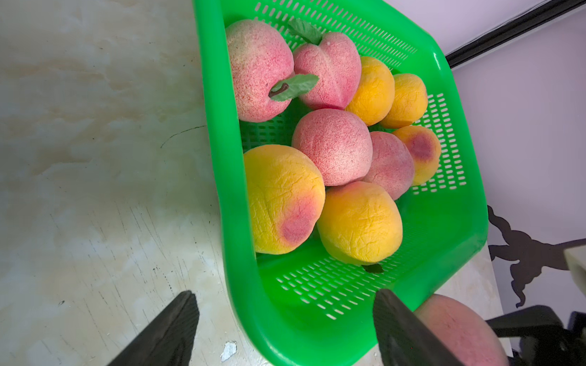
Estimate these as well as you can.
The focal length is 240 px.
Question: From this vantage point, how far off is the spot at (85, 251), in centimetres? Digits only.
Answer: 14.2

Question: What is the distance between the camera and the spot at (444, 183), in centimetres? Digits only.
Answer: 34.4

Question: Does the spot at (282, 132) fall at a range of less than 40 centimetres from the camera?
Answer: Yes.

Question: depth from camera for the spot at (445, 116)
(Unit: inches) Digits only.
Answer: 13.4

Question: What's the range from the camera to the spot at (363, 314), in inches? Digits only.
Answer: 6.2

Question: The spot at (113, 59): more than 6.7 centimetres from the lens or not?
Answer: Yes.

